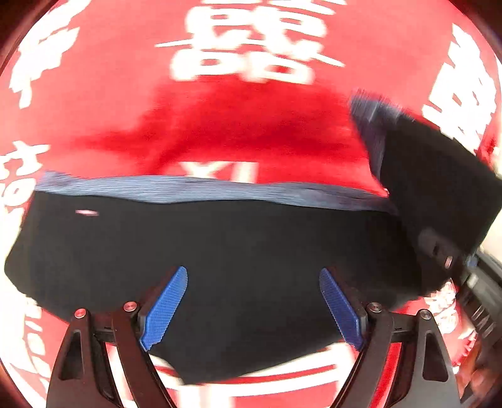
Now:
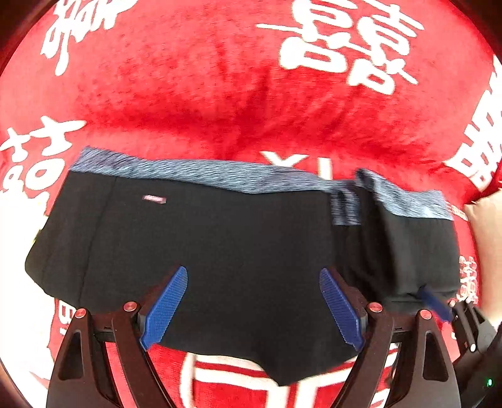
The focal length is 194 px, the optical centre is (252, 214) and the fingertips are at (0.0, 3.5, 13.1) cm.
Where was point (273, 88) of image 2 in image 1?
[175, 102]
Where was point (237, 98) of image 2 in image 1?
[147, 116]
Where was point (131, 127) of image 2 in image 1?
[76, 151]
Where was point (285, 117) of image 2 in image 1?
[194, 127]
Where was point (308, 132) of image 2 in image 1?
[222, 139]
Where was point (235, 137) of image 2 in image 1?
[156, 152]
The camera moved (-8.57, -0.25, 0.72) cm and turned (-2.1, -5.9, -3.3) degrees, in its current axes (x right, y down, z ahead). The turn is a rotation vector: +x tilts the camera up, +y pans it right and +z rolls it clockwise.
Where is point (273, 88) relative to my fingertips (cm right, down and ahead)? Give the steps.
Same point in image 1: (175, 102)
Lens distortion: too large to triangulate
Depth ≈ 18.3 cm
Right of the camera ≈ 2.3 cm
Down from the camera ≈ -14.0 cm
Offset = (right, down, depth) − fingertips = (2.3, -14.0, 18.3) − (0.0, 3.5, 13.1) = (2.3, -17.5, 5.2) cm
Between the fingers? no
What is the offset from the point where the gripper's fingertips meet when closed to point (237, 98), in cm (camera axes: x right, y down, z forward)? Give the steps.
Same point in image 1: (147, 116)
Lens distortion: too large to triangulate
Depth ≈ 19.8 cm
Right of the camera ≈ -1.7 cm
Down from the camera ≈ -13.5 cm
Offset = (right, down, depth) − fingertips = (-1.7, -13.5, 19.8) − (0.0, 3.5, 13.1) = (-1.7, -17.0, 6.7) cm
Between the fingers? no
